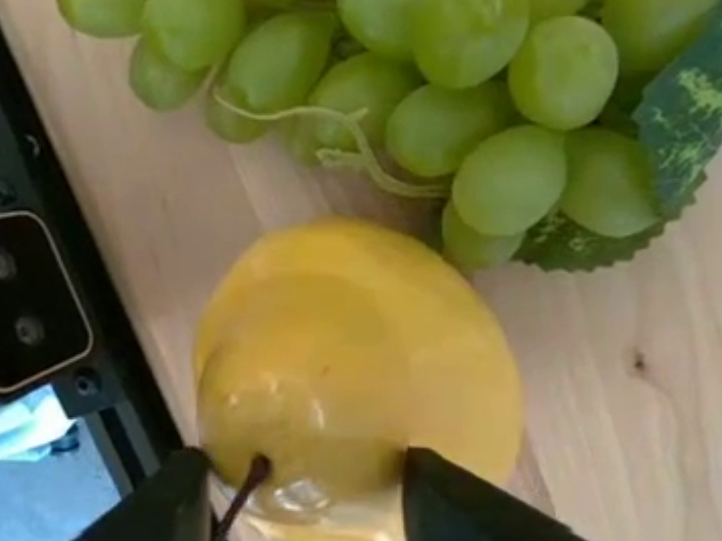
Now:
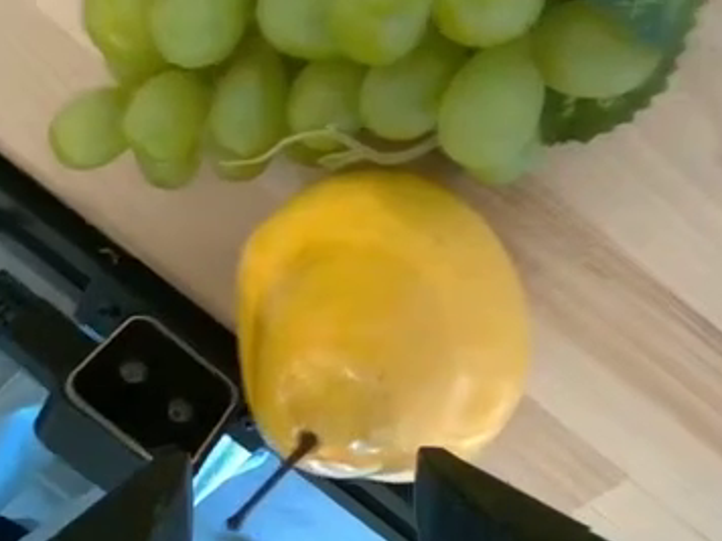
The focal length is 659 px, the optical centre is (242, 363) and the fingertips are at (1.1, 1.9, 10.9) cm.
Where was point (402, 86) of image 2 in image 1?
[441, 120]
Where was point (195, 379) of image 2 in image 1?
[56, 306]
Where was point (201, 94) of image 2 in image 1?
[242, 22]
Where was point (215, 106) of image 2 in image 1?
[248, 44]
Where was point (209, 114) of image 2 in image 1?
[239, 48]
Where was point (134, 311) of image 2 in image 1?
[29, 207]
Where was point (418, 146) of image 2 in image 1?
[424, 188]
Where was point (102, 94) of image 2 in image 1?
out of view
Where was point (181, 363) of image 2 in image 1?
[52, 285]
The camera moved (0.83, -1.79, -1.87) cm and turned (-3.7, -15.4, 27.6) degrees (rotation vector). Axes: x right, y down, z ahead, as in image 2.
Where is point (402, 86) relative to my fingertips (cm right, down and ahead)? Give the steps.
In image 1: (441, 120)
Lens distortion: small
With the camera's turn undone = (441, 120) rotated by (3.7, 15.4, -27.6) degrees = (485, -75)
Shift in y = -75 − 86 = -161 px
Pixels from centre = -75 − 363 = -438 px
Depth = (focal length × move down − pixels from centre × move ahead) ÷ shift = (659 × (-1.79) − (-438) × (-1.87)) ÷ (-161) = (-1179.61 − 819.06) ÷ (-161) = -1998.67 ÷ (-161) = 12.4 cm
Right of the camera = (x − centre x) × depth ÷ focal length = (402 − 242) × 12.4 ÷ 659 = 3.0 cm
Down from the camera = (y − centre y) × depth ÷ focal length = (86 − 363) × 12.4 ÷ 659 = -5.2 cm
Offset = (right, down, depth) − fingertips = (3.0, -5.2, 12.4) − (1.1, 1.9, 10.9) = (1.9, -7.1, 1.5) cm
Is that point where the fingertips would close? no
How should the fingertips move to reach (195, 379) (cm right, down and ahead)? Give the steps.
In image 1: (56, 306)
Lens distortion: small
With the camera's turn undone = (56, 306) rotated by (3.7, 15.4, -27.6) degrees = (216, 316)
Shift in y = 316 − 379 = -63 px
Pixels from centre = 316 − 363 = -47 px
Depth = (focal length × move down − pixels from centre × move ahead) ÷ shift = (659 × (-1.79) − (-47) × (-1.87)) ÷ (-63) = (-1179.61 − 87.89) ÷ (-63) = -1267.5 ÷ (-63) = 20.1 cm
Right of the camera = (x − centre x) × depth ÷ focal length = (195 − 242) × 20.1 ÷ 659 = -1.4 cm
Down from the camera = (y − centre y) × depth ÷ focal length = (379 − 363) × 20.1 ÷ 659 = 0.5 cm
Offset = (right, down, depth) − fingertips = (-1.4, 0.5, 20.1) − (1.1, 1.9, 10.9) = (-2.5, -1.4, 9.2) cm
Is that point where the fingertips would close? no
